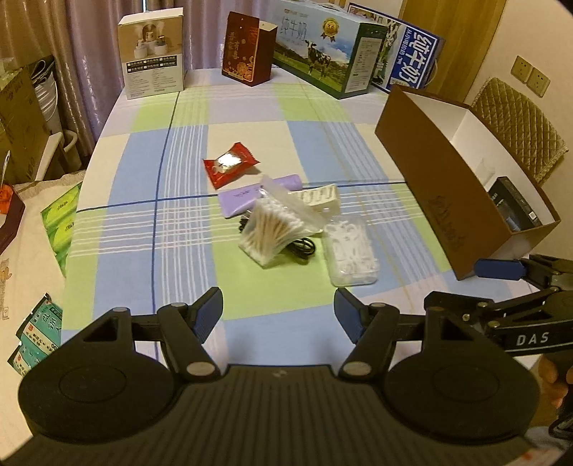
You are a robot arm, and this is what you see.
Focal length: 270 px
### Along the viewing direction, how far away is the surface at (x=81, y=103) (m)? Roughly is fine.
~1.05 metres

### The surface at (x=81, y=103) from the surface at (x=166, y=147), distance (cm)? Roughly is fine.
~126 centimetres

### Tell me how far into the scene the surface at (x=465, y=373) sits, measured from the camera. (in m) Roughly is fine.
~0.05 metres

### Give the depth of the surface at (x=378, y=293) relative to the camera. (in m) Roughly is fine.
~0.29 metres

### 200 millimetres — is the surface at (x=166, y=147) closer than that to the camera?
no

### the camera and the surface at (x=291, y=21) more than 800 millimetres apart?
no

